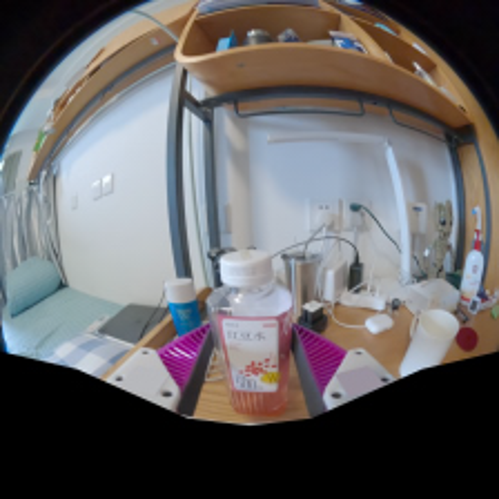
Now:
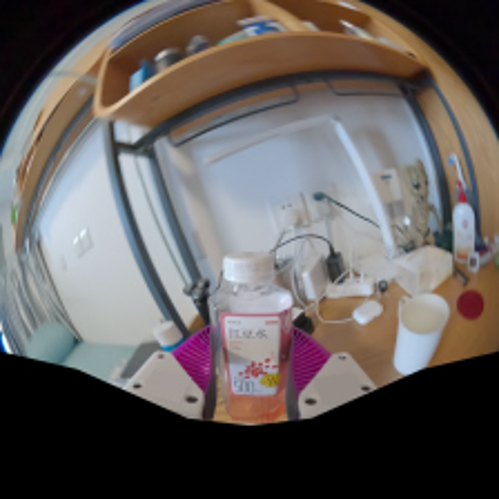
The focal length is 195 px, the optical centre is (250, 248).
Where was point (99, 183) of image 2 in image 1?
[140, 133]
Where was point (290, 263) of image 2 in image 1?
[318, 259]
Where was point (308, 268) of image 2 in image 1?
[334, 268]
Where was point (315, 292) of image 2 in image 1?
[332, 294]
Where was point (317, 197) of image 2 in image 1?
[354, 207]
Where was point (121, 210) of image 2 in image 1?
[170, 154]
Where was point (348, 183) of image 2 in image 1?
[383, 204]
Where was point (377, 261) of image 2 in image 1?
[391, 284]
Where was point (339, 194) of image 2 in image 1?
[374, 212]
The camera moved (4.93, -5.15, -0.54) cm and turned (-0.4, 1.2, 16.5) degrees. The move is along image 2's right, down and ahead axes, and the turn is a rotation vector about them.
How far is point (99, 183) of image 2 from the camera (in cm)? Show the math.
Same point in image 1: (140, 133)
Lens distortion: too large to triangulate
Depth by eye ~ 53.7 cm
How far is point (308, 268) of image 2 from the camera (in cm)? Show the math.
Same point in image 1: (334, 268)
Lens distortion: too large to triangulate
Depth by eye ~ 38.1 cm
